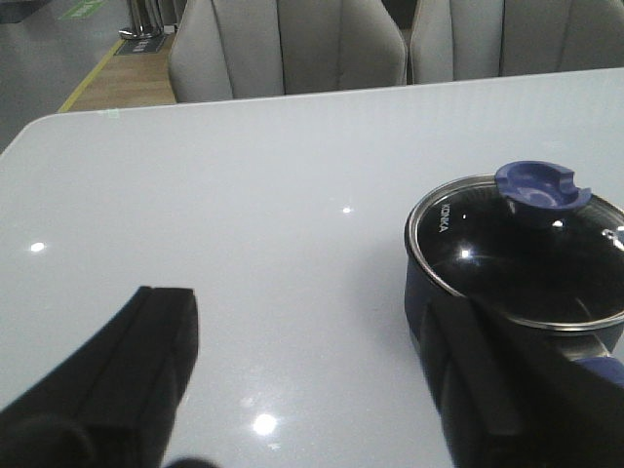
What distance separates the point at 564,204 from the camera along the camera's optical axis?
321mm

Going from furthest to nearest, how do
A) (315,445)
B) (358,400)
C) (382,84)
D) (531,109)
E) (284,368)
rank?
(382,84), (531,109), (284,368), (358,400), (315,445)

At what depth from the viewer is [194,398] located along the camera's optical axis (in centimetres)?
36.8

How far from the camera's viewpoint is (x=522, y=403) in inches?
3.13

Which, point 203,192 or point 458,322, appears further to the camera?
point 203,192

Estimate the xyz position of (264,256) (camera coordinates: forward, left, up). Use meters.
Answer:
(0.496, 0.050, -0.046)

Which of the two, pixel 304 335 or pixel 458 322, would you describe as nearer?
pixel 458 322

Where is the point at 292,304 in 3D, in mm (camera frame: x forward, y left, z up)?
(440, 18, -85)

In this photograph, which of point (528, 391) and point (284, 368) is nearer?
point (528, 391)

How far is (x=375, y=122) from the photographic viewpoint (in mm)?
734

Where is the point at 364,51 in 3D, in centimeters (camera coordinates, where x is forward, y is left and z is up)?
(101.1, -10.8, 34.0)

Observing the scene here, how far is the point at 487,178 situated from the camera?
43.0 cm

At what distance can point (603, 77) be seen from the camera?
822mm

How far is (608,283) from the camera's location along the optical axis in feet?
1.033

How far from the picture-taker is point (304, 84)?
109.4cm

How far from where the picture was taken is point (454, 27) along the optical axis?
105.8cm

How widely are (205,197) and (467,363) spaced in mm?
529

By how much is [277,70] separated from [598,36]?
68.8 cm

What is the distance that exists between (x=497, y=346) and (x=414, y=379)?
1.000 feet

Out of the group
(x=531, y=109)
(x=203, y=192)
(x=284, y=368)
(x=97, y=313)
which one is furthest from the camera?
(x=531, y=109)

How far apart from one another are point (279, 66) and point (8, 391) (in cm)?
86.0

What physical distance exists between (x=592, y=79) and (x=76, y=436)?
3.096 ft

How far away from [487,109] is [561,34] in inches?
18.82
